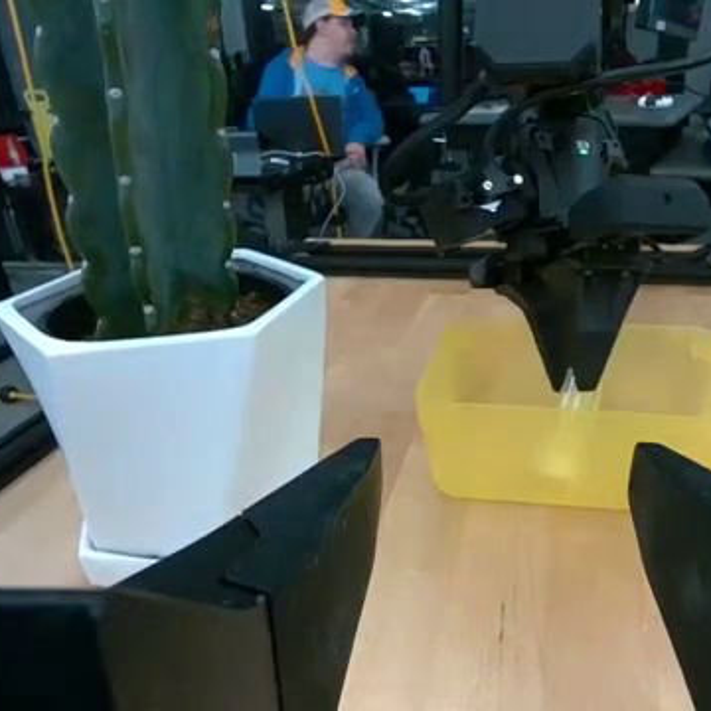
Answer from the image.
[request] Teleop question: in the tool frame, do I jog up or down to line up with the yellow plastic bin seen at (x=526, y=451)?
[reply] Down.
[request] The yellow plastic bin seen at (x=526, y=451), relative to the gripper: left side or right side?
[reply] right
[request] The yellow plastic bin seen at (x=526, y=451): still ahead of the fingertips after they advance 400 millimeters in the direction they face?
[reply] Nope.
